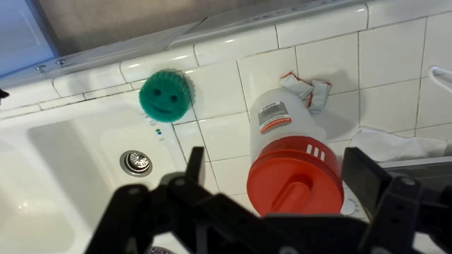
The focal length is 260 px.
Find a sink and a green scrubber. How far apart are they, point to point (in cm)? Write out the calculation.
Sink: pixel (71, 159), depth ≈ 78.6 cm
Green scrubber: pixel (165, 96), depth ≈ 49.7 cm
Offset across the image ≈ 38.7 cm
Depth offset = 78.6 - 49.7 = 28.9 cm
Distance = sqrt(offset across the image^2 + depth offset^2) = sqrt(38.7^2 + 28.9^2) = 48.3 cm
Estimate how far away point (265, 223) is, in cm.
8.2
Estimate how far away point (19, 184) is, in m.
0.932
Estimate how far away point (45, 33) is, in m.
1.195
